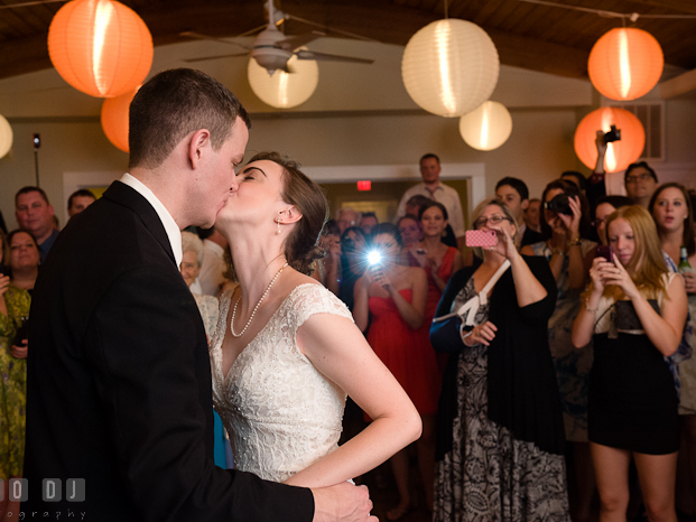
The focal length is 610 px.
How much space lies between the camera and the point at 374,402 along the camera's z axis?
106 centimetres

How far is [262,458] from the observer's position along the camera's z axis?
1.20 m

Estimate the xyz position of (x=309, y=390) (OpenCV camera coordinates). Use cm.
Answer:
(-7, 25, 117)

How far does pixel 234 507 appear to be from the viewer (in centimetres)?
78

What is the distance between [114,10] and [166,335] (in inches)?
113

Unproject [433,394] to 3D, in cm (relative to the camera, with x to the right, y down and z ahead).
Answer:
(41, 64, 293)

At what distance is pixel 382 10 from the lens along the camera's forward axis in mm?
5430

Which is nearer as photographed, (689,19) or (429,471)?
(429,471)

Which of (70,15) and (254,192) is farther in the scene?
(70,15)

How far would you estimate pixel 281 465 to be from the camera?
1.18m

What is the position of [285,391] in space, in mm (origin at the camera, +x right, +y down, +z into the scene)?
(-119, 248, 1158)

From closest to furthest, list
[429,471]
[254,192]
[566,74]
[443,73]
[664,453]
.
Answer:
[254,192] < [664,453] < [429,471] < [443,73] < [566,74]

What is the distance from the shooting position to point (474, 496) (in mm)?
2279

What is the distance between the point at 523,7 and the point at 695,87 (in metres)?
1.66

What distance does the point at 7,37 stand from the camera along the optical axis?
17.2 feet

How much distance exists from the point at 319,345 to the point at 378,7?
16.3 feet

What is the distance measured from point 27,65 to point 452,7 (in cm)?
373

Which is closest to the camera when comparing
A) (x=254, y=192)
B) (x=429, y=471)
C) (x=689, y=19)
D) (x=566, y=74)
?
(x=254, y=192)

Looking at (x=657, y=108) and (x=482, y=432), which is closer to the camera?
(x=482, y=432)

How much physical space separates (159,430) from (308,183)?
0.76 m

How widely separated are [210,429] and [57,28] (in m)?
2.87

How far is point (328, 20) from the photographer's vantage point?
17.9 feet

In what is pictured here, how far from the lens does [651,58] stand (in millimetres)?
3709
